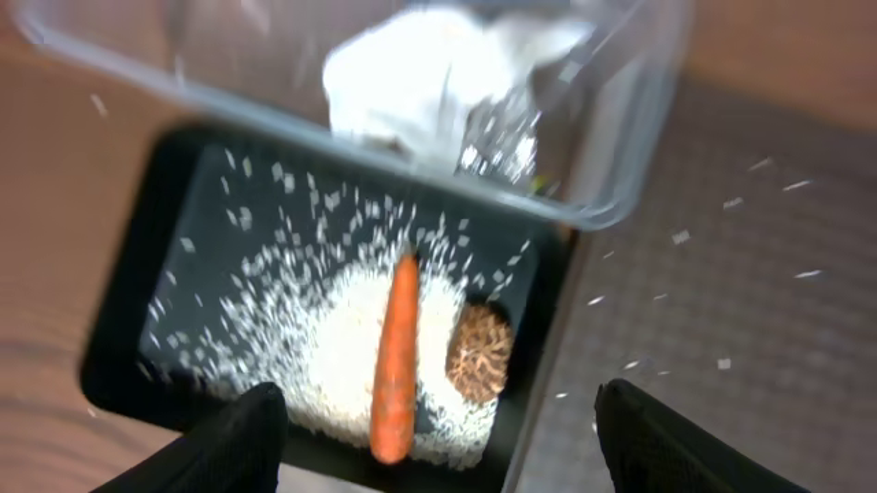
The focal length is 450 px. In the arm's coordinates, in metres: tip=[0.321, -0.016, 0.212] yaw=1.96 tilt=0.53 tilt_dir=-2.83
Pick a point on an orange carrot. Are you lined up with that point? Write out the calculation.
Orange carrot: at (393, 358)
Going straight down, the gripper lands at: (427, 316)
Offset right in the image ~ -0.022 m
Offset up in the image ~ -0.025 m
Image right, in the arm's axes = (cos(yaw), sin(yaw)) = (cos(1.96), sin(1.96)) = (-0.379, 0.925)
Image up, in the arm's axes = (-sin(yaw), cos(yaw)) = (-0.925, -0.379)
Move = offset right * image right + offset up * image up = -0.022 * (-0.379, 0.925) + (-0.025) * (-0.925, -0.379) = (0.031, -0.011) m
Goal = tip + move = (0.321, -0.016) + (0.031, -0.011) = (0.352, -0.027) m
Length of the move = sqrt(0.031**2 + (-0.011)**2) = 0.033 m
Lined up (within 0.02 m)? 0.033 >= 0.02, so no
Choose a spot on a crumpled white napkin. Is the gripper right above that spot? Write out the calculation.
Crumpled white napkin: at (410, 69)
Going straight down, the gripper lands at: (427, 316)
Offset right in the image ~ -0.014 m
Offset up in the image ~ 0.161 m
Image right, in the arm's axes = (cos(yaw), sin(yaw)) = (cos(1.96), sin(1.96)) = (-0.379, 0.925)
Image up, in the arm's axes = (-sin(yaw), cos(yaw)) = (-0.925, -0.379)
Move = offset right * image right + offset up * image up = -0.014 * (-0.379, 0.925) + 0.161 * (-0.925, -0.379) = (-0.144, -0.074) m
Goal = tip + move = (0.321, -0.016) + (-0.144, -0.074) = (0.177, -0.090) m
Length of the move = sqrt((-0.144)**2 + (-0.074)**2) = 0.162 m
Lined up (within 0.02 m)? 0.162 >= 0.02, so no
